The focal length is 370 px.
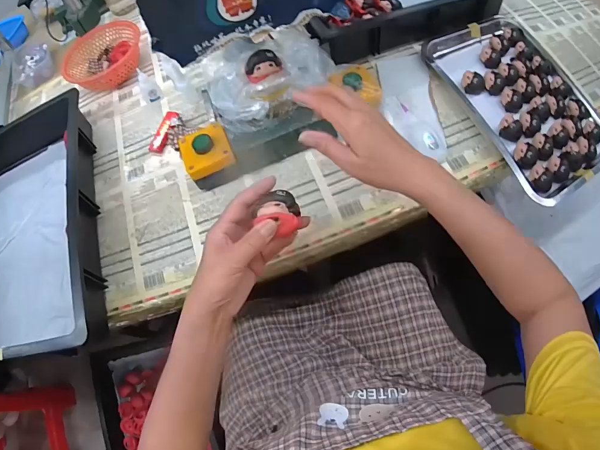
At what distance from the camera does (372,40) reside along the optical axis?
21.83 inches

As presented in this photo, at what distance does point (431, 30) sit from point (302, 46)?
0.844 ft

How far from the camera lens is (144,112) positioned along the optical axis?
62.1cm

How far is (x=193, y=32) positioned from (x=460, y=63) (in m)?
0.495

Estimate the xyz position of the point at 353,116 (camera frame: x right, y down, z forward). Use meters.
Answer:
(0.052, -0.100, 0.340)

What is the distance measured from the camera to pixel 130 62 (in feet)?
2.016

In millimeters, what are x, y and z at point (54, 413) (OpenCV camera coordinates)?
(-837, 717, 1010)

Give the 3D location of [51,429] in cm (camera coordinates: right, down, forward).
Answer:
(-83.8, 77.9, 97.9)

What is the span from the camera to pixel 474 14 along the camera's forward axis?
58.5cm

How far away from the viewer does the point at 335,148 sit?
1.157 feet

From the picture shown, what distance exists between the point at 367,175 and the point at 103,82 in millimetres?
573

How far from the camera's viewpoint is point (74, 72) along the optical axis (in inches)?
25.31

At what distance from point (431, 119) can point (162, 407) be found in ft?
1.747

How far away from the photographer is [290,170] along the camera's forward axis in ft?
1.753

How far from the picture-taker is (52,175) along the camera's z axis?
1.866 feet

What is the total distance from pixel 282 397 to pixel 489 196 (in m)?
0.471

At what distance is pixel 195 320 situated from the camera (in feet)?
1.168

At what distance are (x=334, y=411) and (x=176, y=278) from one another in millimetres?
275
